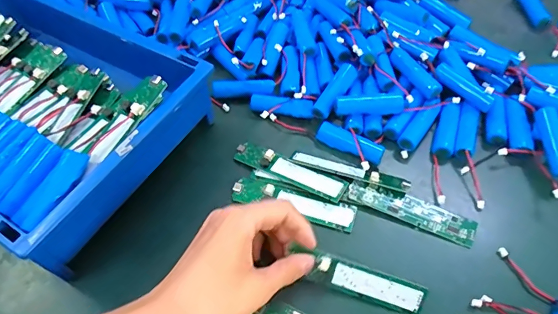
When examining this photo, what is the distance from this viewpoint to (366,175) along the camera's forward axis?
39.8 centimetres

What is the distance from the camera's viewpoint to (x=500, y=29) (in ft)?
1.700

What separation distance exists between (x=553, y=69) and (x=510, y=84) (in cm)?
5.2

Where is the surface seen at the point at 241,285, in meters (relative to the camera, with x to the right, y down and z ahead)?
(-0.026, 0.089, 0.292)

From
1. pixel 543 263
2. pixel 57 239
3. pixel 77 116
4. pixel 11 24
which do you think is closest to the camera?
pixel 57 239

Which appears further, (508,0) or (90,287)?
(508,0)

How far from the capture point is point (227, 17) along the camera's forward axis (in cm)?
52.0

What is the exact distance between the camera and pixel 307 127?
448 mm

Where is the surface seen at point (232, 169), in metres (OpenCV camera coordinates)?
(-0.047, 0.013, 0.425)

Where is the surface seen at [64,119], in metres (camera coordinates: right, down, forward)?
(-0.201, -0.035, 0.393)

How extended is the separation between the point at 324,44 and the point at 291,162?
0.166 meters

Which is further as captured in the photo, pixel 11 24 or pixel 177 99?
pixel 11 24

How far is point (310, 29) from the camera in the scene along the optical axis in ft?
1.652

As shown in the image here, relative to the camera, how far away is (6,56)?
43.7 cm

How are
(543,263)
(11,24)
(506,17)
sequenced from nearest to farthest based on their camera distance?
(543,263), (11,24), (506,17)

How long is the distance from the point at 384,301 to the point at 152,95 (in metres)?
0.257

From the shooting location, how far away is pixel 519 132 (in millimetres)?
412

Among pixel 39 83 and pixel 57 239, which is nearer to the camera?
pixel 57 239

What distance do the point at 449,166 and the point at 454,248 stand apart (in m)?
0.087

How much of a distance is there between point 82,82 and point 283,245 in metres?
0.259

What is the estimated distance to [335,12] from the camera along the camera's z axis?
1.632ft

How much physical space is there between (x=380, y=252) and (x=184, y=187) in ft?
0.652

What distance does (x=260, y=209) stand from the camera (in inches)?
12.26
